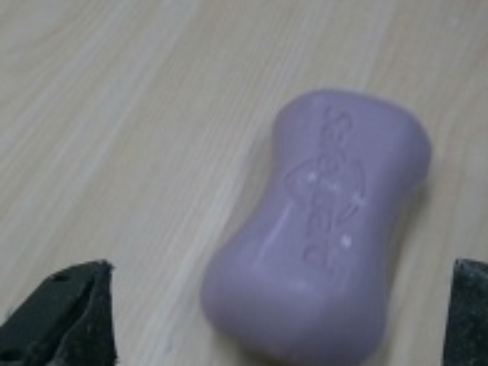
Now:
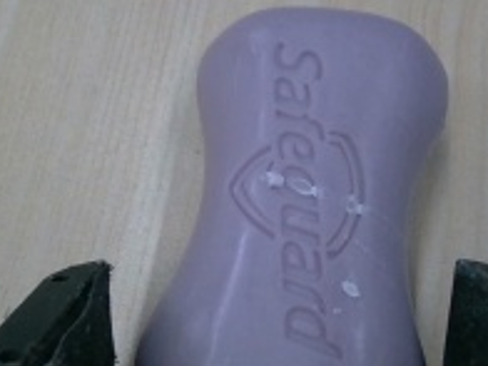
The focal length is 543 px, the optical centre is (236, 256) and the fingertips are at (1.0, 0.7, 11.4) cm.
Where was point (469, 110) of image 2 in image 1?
[449, 180]
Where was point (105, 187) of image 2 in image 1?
[197, 184]
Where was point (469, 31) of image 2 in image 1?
[458, 131]
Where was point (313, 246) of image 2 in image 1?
[328, 216]
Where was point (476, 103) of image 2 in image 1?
[455, 176]
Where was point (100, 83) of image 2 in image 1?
[207, 119]
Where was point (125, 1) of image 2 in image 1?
[233, 74]
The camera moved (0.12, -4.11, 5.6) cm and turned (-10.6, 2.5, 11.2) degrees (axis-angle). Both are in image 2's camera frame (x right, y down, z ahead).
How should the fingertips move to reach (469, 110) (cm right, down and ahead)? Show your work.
Match in image 1: (449, 180)
Lens distortion: small
Corrected for the turn = (449, 180) rotated by (10.6, -2.5, -11.2) degrees = (403, 36)
Shift in y = 36 - 110 = -74 px
Pixels from centre = 36 - 256 = -220 px
Depth = (focal length * move down - pixels from centre * move ahead) / shift = (543 * (-4.11) - (-220) * 5.6) / (-74) = (-2231.73 - (-1232)) / (-74) = -999.73 / (-74) = 13.5 cm
Right of the camera = (x - centre x) * depth / focal length = (469 - 236) * 13.5 / 543 = 5.8 cm
Down from the camera = (y - centre y) * depth / focal length = (110 - 256) * 13.5 / 543 = -3.6 cm
From the fingertips = (right, down, depth) - fingertips = (5.8, -3.6, 13.5) - (1.0, 0.7, 11.4) = (4.8, -4.3, 2.1) cm
Is that point where the fingertips would close? no
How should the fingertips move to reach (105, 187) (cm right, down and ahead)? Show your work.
Match in image 1: (197, 184)
Lens distortion: small
Corrected for the turn = (197, 184) rotated by (10.6, -2.5, -11.2) degrees = (147, 90)
Shift in y = 90 - 187 = -97 px
Pixels from centre = 90 - 256 = -166 px
Depth = (focal length * move down - pixels from centre * move ahead) / shift = (543 * (-4.11) - (-166) * 5.6) / (-97) = (-2231.73 - (-929.6)) / (-97) = -1302.13 / (-97) = 13.4 cm
Right of the camera = (x - centre x) * depth / focal length = (105 - 236) * 13.4 / 543 = -3.2 cm
Down from the camera = (y - centre y) * depth / focal length = (187 - 256) * 13.4 / 543 = -1.7 cm
From the fingertips = (right, down, depth) - fingertips = (-3.2, -1.7, 13.4) - (1.0, 0.7, 11.4) = (-4.2, -2.4, 2.0) cm
Is that point where the fingertips would close? no
